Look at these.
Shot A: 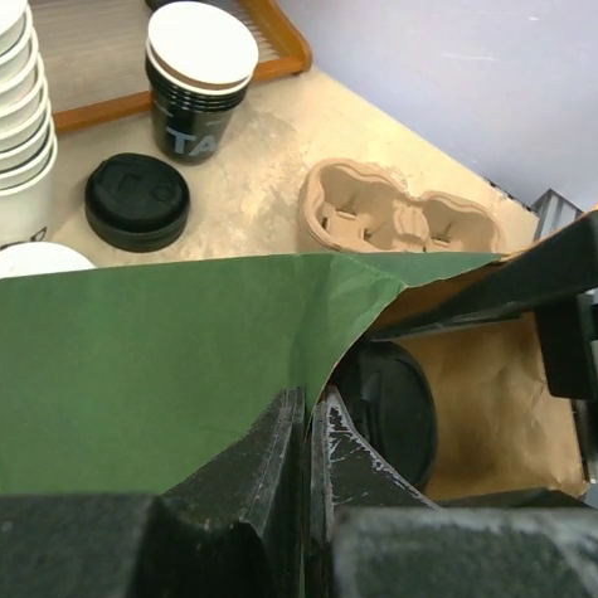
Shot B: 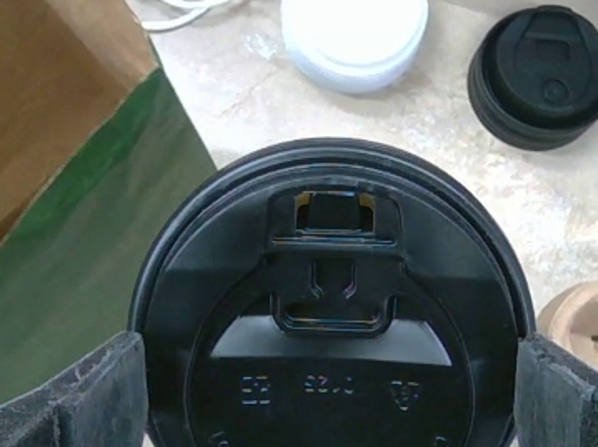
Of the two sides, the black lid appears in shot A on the left.
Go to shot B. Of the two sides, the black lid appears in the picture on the right.
